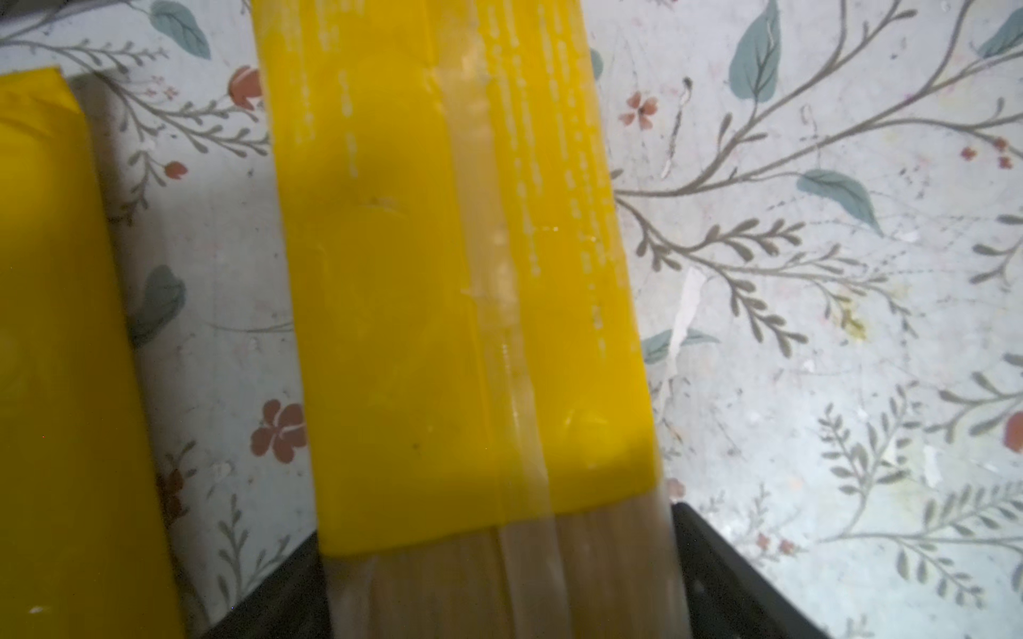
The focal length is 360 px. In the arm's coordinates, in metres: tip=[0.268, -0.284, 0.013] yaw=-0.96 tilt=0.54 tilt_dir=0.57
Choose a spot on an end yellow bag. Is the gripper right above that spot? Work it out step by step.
End yellow bag: pixel (87, 582)
Where the gripper would land: (511, 516)
Error right in the image: about -0.091 m
Error up in the image: about -0.003 m
Image right, in the arm's axes = (cos(yaw), sin(yaw)) = (cos(-0.96), sin(-0.96)) = (0.574, -0.819)
Image up, in the arm's axes = (-sin(yaw), cos(yaw)) = (0.819, 0.574)
Move = error right * image right + error up * image up = -0.091 * (0.574, -0.819) + (-0.003) * (0.819, 0.574) = (-0.055, 0.073) m
Goal = tip + move = (0.268, -0.284) + (-0.055, 0.073) = (0.213, -0.211) m
Distance to move = sqrt((-0.055)^2 + 0.073^2) = 0.091 m
Lined up (within 0.02 m)? 0.091 >= 0.02, so no
